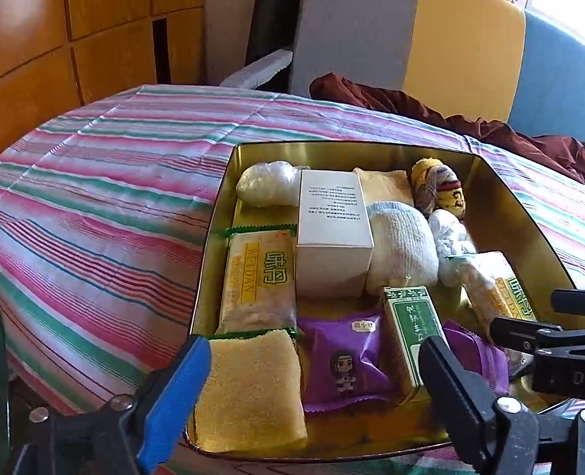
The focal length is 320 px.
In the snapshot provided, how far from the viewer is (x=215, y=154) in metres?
0.39

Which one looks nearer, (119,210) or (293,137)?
(119,210)

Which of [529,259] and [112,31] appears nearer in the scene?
[529,259]

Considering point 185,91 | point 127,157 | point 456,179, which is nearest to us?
point 456,179

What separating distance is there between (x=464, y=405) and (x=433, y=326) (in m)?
0.11

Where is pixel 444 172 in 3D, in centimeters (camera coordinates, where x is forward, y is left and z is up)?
(27.0, -14.2, 6.3)

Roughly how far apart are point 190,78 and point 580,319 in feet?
4.75

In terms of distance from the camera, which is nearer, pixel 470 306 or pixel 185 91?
pixel 470 306

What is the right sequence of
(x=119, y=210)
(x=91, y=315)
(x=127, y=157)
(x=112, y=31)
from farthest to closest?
1. (x=112, y=31)
2. (x=127, y=157)
3. (x=119, y=210)
4. (x=91, y=315)

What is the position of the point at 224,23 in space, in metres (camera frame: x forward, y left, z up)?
(1.158, 0.317, 0.958)

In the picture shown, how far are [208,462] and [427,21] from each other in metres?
1.12

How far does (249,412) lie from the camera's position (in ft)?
0.46

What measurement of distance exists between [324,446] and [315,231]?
0.14 m

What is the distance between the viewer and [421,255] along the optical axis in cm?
20.7

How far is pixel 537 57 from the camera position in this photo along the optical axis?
67.4 cm

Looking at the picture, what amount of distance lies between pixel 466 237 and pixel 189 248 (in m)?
0.24

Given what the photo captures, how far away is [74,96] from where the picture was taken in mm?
676

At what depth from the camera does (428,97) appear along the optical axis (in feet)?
2.91

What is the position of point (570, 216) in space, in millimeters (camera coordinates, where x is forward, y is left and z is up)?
(336, -413, 38)

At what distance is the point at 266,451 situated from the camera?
0.13 m

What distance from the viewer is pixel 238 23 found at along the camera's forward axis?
114.4 centimetres

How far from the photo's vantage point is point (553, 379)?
0.10 metres

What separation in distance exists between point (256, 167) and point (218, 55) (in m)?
1.28
